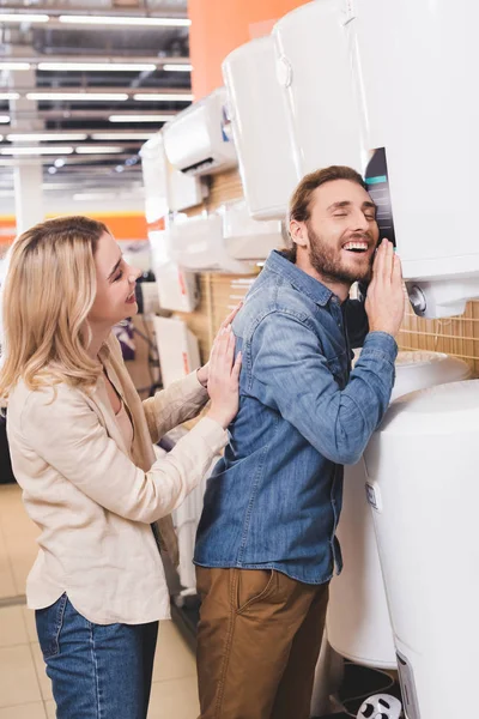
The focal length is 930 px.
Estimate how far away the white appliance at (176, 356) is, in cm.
486.7
